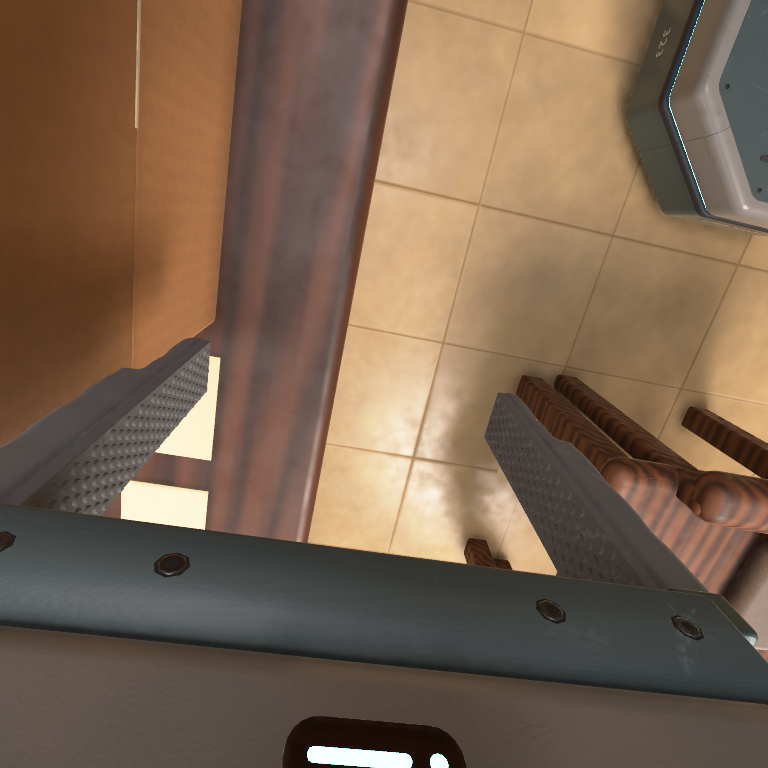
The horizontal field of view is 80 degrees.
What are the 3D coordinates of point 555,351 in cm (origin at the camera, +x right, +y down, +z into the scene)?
(43.7, -8.3, 116.6)

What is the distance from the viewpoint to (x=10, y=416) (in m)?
0.13

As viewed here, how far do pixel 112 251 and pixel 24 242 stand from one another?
4.7cm

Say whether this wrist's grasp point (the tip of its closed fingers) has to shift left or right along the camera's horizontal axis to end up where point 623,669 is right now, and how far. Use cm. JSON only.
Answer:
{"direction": "right", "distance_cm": 4.7}

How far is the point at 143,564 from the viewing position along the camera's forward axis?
65mm

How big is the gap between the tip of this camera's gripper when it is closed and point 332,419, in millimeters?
1005

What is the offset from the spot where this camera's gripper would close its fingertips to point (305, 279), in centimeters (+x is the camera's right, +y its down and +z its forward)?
(-4.3, -7.9, 12.2)

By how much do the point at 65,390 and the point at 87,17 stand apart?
0.368 feet

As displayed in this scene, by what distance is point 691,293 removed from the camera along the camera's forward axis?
1131 mm

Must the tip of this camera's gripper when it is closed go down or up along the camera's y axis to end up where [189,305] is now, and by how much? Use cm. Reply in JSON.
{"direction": "up", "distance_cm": 5.0}

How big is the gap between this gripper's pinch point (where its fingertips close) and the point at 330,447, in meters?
1.04

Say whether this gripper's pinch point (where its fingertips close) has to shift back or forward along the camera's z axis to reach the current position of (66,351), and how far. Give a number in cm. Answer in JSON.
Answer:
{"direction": "back", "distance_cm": 5.7}

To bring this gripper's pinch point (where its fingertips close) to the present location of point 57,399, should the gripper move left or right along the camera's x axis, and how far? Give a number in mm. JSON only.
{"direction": "left", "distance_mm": 94}

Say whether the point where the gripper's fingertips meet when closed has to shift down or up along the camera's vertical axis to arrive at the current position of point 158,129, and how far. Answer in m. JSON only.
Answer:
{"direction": "up", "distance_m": 0.110}

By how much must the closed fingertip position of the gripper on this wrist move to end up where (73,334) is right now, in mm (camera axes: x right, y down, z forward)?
(-90, -20, -55)

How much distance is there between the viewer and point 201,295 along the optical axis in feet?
0.95

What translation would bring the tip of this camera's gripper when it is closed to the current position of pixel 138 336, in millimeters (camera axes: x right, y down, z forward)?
(-98, -25, 0)

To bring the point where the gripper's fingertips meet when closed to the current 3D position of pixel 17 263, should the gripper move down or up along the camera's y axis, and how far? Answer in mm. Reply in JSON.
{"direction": "up", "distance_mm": 35}

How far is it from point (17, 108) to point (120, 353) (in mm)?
96

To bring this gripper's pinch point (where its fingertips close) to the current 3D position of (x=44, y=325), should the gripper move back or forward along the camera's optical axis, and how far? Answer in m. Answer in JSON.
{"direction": "back", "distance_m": 0.071}
